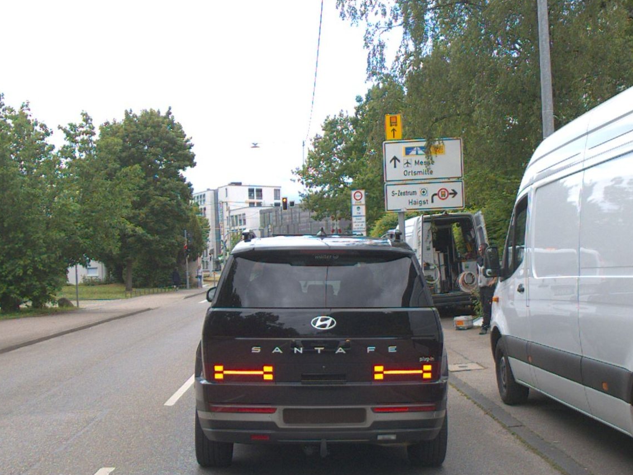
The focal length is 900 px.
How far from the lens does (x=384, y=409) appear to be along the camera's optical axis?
5948 mm

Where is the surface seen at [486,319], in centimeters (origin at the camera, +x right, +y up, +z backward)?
(345, -159, -1823)

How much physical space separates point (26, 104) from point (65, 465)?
2701 cm

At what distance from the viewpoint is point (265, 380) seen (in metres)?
5.99

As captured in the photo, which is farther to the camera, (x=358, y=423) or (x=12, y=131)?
(x=12, y=131)

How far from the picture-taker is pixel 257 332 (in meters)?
6.02

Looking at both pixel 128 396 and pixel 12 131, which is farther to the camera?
pixel 12 131

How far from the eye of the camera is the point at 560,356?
24.6ft

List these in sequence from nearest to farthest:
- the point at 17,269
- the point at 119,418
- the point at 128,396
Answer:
the point at 119,418 → the point at 128,396 → the point at 17,269

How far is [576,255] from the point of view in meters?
7.03

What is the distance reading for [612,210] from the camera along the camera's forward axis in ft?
20.3

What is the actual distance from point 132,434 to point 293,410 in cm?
282

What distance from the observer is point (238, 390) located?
19.7 ft

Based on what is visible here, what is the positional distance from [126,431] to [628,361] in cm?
463

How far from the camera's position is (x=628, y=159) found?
5988mm

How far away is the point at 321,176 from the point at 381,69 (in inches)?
1590

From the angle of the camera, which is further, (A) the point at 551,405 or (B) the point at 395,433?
(A) the point at 551,405

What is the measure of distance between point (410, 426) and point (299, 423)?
739 millimetres

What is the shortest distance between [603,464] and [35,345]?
1740 cm

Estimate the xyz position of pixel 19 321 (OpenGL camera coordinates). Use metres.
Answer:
(-9.54, -2.57, -29.02)

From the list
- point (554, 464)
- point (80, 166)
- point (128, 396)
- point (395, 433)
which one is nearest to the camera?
point (395, 433)

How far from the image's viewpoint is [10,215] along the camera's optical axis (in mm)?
32214

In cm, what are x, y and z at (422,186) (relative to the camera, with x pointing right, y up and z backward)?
(270, 123, -2294)
